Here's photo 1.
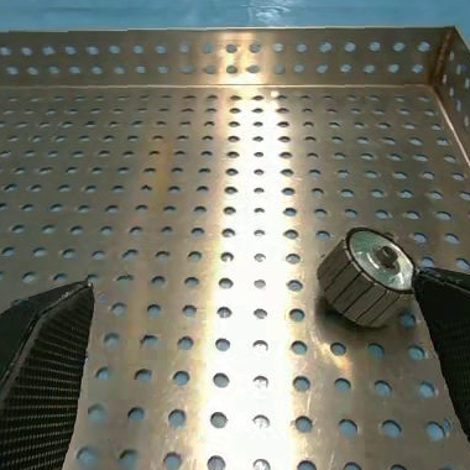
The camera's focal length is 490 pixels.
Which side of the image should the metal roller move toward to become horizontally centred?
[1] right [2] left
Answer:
2
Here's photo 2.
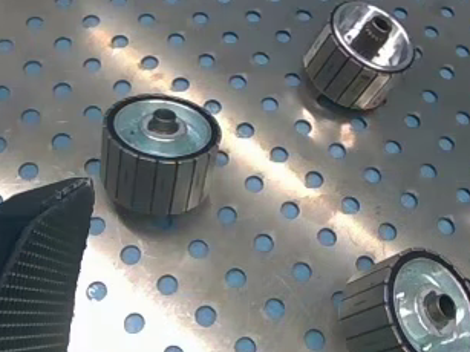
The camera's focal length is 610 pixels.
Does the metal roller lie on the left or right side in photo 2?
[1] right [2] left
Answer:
2
